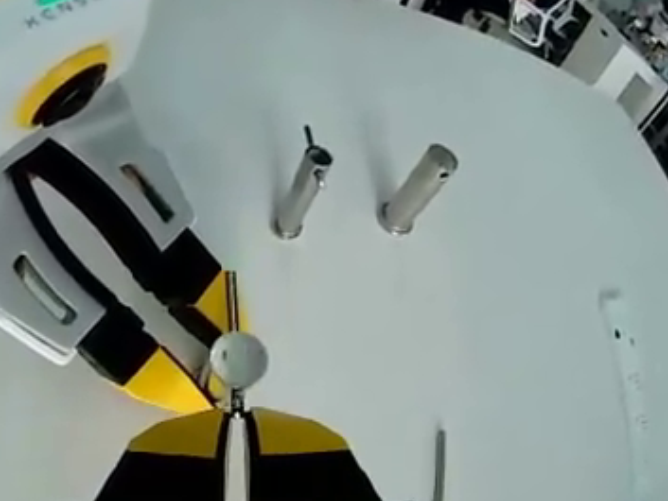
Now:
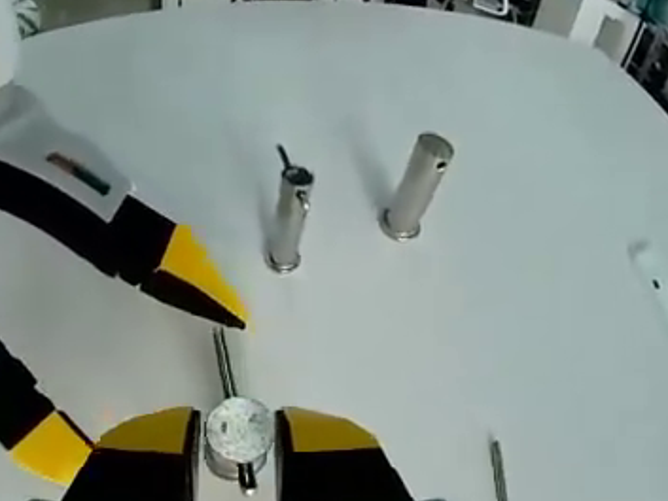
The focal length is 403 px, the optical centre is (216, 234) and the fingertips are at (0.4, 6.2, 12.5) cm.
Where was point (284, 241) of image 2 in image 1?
[292, 210]
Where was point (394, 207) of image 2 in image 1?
[393, 202]
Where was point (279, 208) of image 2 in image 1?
[295, 182]
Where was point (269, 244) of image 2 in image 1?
[277, 211]
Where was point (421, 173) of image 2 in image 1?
[424, 179]
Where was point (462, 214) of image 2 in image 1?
[455, 221]
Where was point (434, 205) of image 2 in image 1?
[429, 208]
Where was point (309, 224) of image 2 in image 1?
[318, 200]
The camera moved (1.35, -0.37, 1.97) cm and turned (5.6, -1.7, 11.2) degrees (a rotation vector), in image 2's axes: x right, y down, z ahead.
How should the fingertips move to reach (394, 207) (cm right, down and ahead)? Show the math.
In image 1: (393, 202)
Lens distortion: small
With the camera's turn undone = (393, 202) rotated by (-5.6, 1.7, -11.2) degrees = (400, 206)
Parallax in x = 400 - 394 = 6 px, too small to triangulate
Depth: about 21.0 cm
Right of the camera: about 10.0 cm
Down from the camera: about -1.5 cm
From the fingertips = (right, down, depth) - fingertips = (10.0, -1.5, 21.0) - (0.4, 6.2, 12.5) = (9.6, -7.7, 8.5) cm
Is that point where the fingertips would close? no
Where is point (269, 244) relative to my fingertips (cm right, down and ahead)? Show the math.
In image 1: (277, 211)
Lens distortion: small
With the camera's turn undone = (277, 211) rotated by (-5.6, 1.7, -11.2) degrees = (287, 238)
Parallax in x = 287 - 269 = 18 px
Pixels from centre = 287 - 216 = 71 px
Depth = (focal length * move right - pixels from centre * move ahead) / parallax = (403 * 1.35 - 71 * 1.97) / 18 = (544.05 - 139.87) / 18 = 404.18 / 18 = 22.5 cm
Right of the camera = (x - centre x) * depth / focal length = (269 - 216) * 22.5 / 403 = 3.0 cm
Down from the camera = (y - centre y) * depth / focal length = (244 - 234) * 22.5 / 403 = 0.6 cm
From the fingertips = (right, down, depth) - fingertips = (3.0, 0.6, 22.5) - (0.4, 6.2, 12.5) = (2.6, -5.6, 10.0) cm
Is that point where the fingertips would close? no
